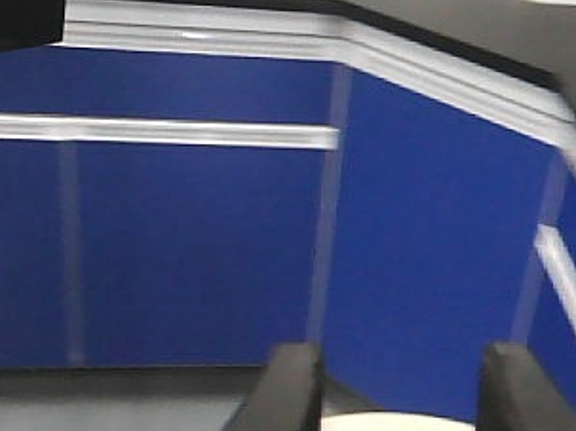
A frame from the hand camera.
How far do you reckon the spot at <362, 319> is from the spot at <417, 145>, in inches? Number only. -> 14.1
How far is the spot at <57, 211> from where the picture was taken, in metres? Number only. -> 1.509
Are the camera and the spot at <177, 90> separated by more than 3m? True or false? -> False
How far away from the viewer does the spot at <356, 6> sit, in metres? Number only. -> 1.299
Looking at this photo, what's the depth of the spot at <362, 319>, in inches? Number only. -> 60.6
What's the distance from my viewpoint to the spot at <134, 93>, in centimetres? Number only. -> 140.6
